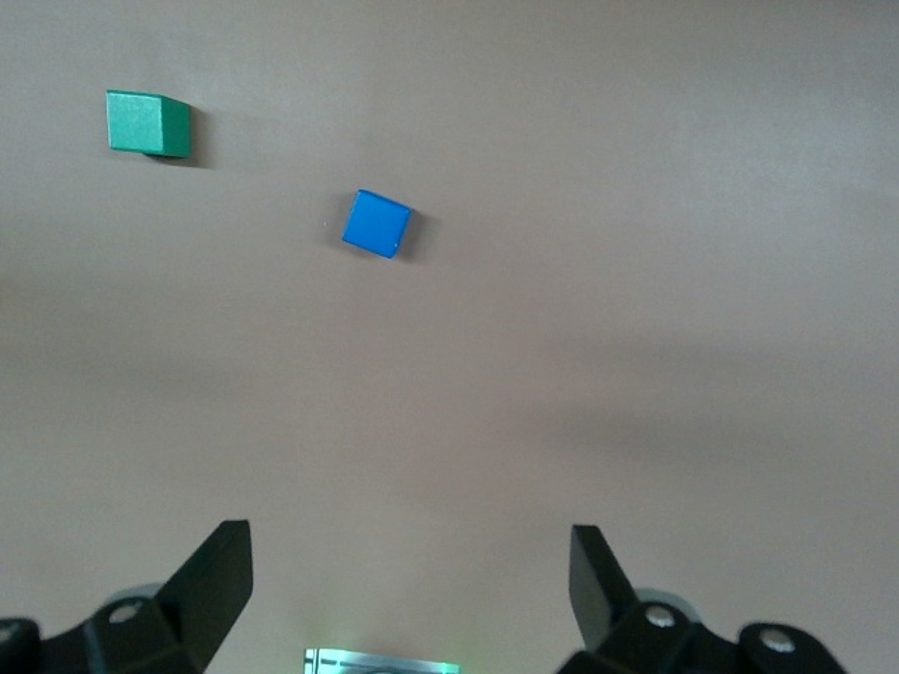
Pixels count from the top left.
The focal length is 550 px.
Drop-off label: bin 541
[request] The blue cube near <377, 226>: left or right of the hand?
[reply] left
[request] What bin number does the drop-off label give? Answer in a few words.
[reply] Bin 541
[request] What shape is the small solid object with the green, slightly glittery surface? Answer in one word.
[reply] Cube
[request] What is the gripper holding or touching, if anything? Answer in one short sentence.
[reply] The gripper is not holding or touching anything.
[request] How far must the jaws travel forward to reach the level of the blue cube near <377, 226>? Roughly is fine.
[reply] 36 centimeters
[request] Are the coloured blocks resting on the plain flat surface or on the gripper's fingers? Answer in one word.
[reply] Surface
